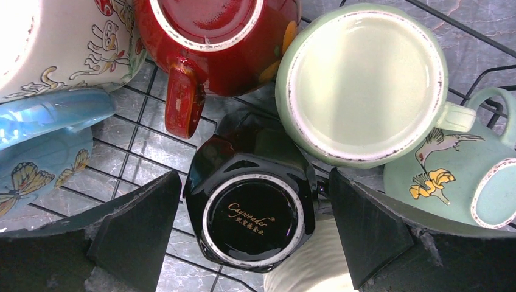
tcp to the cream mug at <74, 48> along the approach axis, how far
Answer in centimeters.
Approx. 3.2 cm.
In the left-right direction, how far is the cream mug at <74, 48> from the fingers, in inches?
3.3 in to the left.
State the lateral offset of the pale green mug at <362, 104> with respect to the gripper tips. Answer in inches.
2.1 in to the right.
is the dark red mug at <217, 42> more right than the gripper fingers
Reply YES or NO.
NO.
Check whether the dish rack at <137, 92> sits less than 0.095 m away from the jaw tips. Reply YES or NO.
NO.
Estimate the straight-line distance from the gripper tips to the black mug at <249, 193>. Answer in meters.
Approx. 0.032 m.
